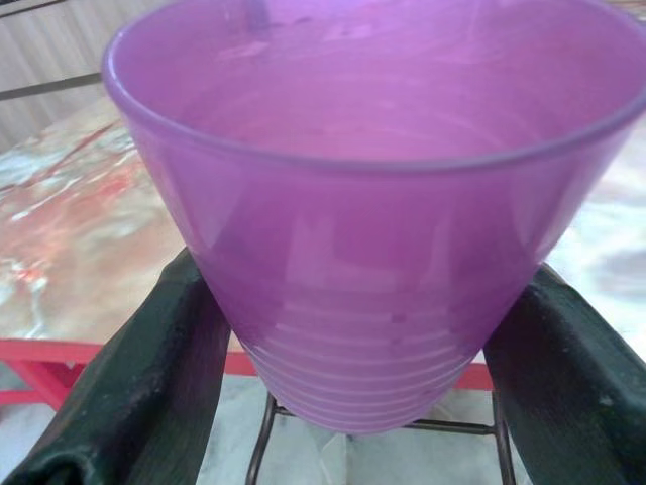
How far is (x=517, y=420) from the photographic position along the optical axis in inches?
2.84

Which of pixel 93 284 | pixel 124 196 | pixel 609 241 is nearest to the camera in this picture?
pixel 609 241

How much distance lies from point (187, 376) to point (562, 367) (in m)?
0.057

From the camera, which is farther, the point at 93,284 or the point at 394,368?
the point at 93,284

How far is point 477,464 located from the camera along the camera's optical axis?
0.771m

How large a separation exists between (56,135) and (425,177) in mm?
613

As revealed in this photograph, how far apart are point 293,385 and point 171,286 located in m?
0.031

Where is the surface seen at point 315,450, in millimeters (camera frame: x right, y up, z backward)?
(-29, -435, -830)

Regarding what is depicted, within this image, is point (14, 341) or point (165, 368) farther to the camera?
point (14, 341)

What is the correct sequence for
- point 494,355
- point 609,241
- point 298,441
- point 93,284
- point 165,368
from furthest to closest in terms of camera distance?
point 298,441, point 93,284, point 609,241, point 494,355, point 165,368

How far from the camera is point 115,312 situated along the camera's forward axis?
0.217 metres

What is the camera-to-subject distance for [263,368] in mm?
83

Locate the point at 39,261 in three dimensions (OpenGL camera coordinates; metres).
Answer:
(-0.197, -0.015, -0.272)

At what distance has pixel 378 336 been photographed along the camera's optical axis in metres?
0.060

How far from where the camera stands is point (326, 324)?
5.9 cm

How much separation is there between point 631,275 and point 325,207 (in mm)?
188

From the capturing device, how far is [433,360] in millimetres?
69

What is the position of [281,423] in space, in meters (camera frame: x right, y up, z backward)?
(-0.107, -0.407, -0.889)

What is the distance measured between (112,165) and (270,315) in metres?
0.397

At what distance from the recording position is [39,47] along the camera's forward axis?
0.934 m

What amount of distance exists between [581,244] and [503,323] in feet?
0.501

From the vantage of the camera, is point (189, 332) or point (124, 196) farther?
point (124, 196)

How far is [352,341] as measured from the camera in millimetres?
61
